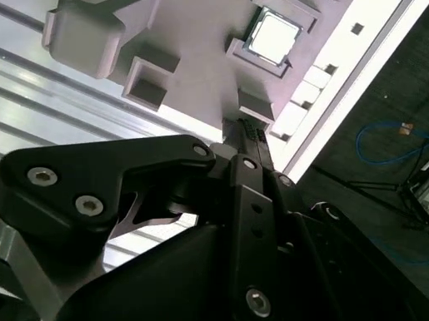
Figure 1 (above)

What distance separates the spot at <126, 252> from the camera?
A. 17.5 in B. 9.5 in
A
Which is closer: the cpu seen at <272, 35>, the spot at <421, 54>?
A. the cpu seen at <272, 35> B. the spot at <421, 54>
A
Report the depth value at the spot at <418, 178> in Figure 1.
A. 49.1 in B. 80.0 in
A
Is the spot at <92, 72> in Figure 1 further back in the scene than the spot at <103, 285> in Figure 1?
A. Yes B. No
A
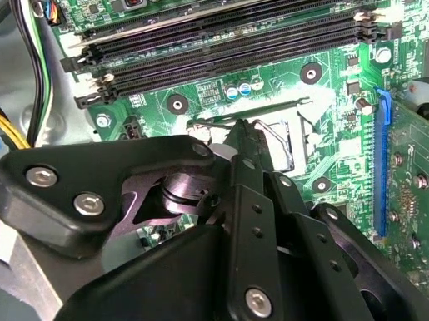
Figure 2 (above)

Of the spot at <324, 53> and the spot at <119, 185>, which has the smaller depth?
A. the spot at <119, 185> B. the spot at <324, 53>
A
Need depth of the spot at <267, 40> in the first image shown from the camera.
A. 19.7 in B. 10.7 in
B
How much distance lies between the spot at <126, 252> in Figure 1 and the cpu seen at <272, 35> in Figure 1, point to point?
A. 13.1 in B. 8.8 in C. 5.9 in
A
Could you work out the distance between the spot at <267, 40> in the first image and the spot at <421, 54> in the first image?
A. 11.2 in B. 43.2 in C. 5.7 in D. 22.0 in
B
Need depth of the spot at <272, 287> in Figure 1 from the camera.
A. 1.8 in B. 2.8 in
B
